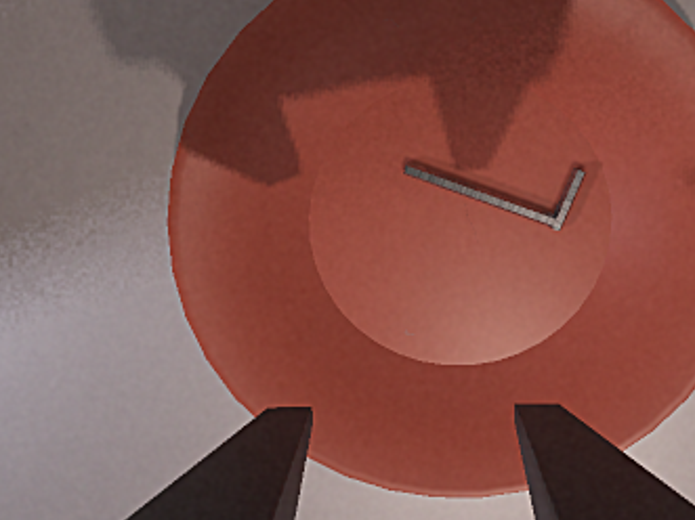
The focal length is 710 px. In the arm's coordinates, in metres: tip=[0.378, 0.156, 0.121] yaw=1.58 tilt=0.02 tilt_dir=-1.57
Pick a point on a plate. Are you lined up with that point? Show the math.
Plate: pixel (439, 269)
Spot straight below the gripper: (416, 291)
Offset right in the picture ≈ 0.006 m
Offset up in the picture ≈ 0.006 m
Picture right, in the arm's axes = (cos(yaw), sin(yaw)) = (cos(1.58), sin(1.58)) = (-0.009, 1.000)
Picture up, in the arm's axes = (-sin(yaw), cos(yaw)) = (-1.000, -0.009)
Move = offset right * picture right + offset up * picture up = 0.006 * (-0.009, 1.000) + 0.006 * (-1.000, -0.009) = (-0.006, 0.006) m
Target = tip + move = (0.378, 0.156) + (-0.006, 0.006) = (0.372, 0.162) m
Distance to move = sqrt((-0.006)^2 + 0.006^2) = 0.008 m
Lined up (within 0.02 m)? 0.008 < 0.02, so yes
